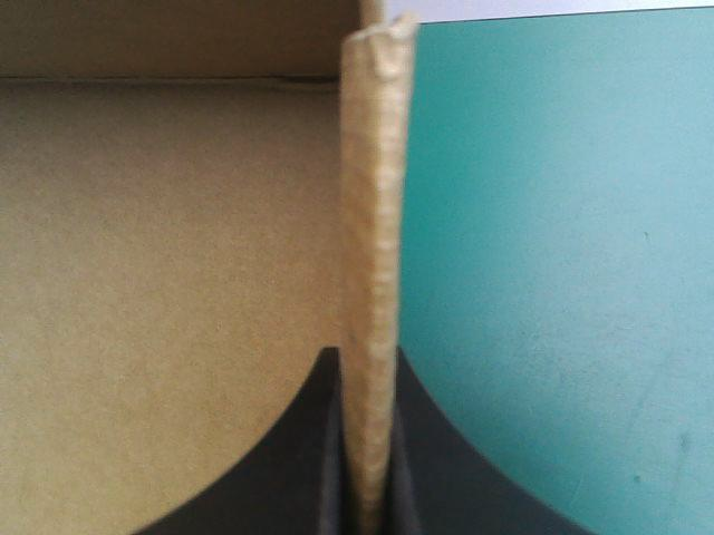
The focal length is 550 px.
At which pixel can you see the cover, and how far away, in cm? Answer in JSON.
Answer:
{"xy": [557, 224], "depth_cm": 44.6}

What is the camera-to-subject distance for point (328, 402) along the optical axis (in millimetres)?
92

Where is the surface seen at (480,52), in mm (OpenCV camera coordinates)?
(123, -187, 548)

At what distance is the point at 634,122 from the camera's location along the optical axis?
1.497 feet

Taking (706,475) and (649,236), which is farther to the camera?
(649,236)

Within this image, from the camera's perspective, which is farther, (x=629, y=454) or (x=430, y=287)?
(x=430, y=287)

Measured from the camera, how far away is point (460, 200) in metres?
0.49

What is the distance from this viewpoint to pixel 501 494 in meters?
0.07

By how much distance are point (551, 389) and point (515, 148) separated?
20.9cm

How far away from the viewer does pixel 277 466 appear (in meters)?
0.07

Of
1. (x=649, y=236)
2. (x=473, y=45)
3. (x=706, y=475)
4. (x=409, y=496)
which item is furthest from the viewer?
(x=473, y=45)

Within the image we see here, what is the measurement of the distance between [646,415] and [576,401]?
0.04 meters

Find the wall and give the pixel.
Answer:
(368,224)

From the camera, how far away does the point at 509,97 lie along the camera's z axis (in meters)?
0.51

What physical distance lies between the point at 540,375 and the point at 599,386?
0.04 m

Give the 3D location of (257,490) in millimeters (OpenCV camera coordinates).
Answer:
(-12, 30, 68)

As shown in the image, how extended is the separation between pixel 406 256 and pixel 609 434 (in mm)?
205

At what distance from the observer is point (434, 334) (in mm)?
449

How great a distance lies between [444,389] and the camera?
1.404ft
